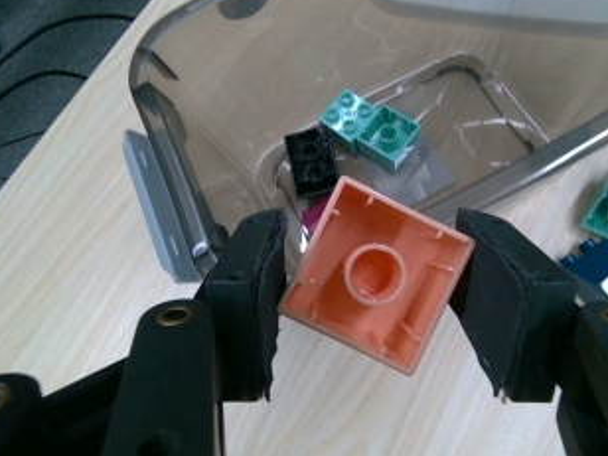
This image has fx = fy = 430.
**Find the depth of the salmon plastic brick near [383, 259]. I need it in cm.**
9.4

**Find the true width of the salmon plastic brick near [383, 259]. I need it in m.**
0.032

